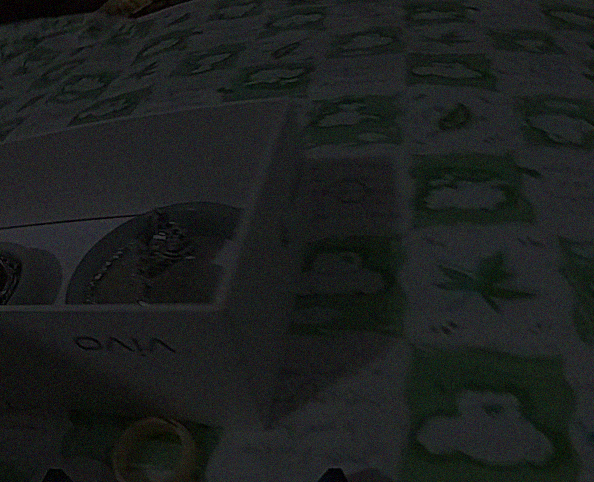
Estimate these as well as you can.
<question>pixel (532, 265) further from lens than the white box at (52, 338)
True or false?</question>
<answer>True</answer>
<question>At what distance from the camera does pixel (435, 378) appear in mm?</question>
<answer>139</answer>
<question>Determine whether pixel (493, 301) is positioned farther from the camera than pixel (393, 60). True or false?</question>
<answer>False</answer>
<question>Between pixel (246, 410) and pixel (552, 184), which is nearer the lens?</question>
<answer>pixel (246, 410)</answer>
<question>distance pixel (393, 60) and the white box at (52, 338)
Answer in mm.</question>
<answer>227</answer>
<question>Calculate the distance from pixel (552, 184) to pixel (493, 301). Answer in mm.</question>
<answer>64</answer>
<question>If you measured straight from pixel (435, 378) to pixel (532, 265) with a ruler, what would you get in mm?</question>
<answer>52</answer>
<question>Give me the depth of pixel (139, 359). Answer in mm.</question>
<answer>123</answer>
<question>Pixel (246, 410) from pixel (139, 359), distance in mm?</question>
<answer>29</answer>
